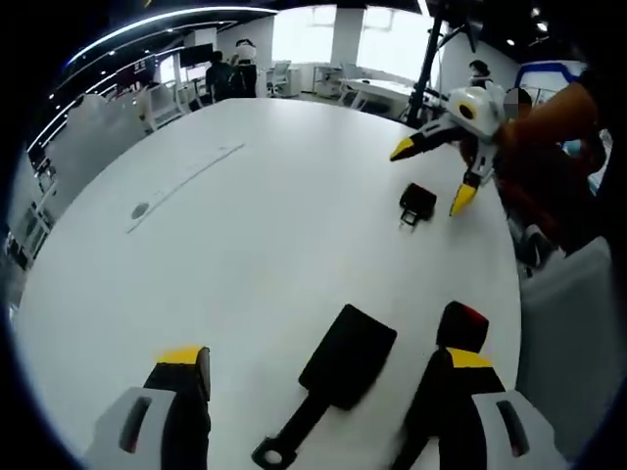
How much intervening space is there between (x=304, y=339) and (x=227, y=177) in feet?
0.90

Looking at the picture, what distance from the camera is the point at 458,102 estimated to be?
17.8 cm

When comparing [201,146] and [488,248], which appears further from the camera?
[201,146]

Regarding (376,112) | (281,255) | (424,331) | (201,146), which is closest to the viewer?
(424,331)

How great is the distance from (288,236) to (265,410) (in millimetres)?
181

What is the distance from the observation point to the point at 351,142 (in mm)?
408

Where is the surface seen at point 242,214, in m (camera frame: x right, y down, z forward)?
(-0.104, -0.047, 0.251)

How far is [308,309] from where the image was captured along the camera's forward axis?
7.34 inches

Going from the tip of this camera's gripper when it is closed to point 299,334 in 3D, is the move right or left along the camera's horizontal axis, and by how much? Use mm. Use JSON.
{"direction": "left", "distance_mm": 25}

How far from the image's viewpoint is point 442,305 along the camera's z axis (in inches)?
7.74

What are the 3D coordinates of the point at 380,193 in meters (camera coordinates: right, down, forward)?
(0.087, -0.088, 0.300)

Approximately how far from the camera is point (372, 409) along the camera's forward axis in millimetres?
134

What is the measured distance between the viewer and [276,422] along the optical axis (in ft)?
0.40

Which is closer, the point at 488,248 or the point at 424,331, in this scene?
the point at 424,331

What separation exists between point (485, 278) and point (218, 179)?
431 mm

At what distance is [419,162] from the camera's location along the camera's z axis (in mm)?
393

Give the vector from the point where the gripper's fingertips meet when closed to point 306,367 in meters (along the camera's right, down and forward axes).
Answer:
(-0.016, 0.026, 0.018)

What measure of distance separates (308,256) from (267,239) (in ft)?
0.17

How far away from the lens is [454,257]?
239 mm

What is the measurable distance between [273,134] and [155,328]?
1.432 ft

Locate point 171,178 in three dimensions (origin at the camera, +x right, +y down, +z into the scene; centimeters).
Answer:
(-28.6, -13.8, 30.0)

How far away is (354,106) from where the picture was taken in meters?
1.68

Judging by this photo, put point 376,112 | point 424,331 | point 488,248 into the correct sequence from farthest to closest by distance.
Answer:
1. point 376,112
2. point 488,248
3. point 424,331

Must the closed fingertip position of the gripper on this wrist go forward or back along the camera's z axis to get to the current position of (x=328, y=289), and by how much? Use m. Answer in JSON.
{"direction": "forward", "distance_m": 0.085}

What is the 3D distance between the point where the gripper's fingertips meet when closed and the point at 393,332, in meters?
0.06

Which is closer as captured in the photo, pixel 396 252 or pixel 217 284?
pixel 217 284

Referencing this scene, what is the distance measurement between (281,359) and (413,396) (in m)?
0.12
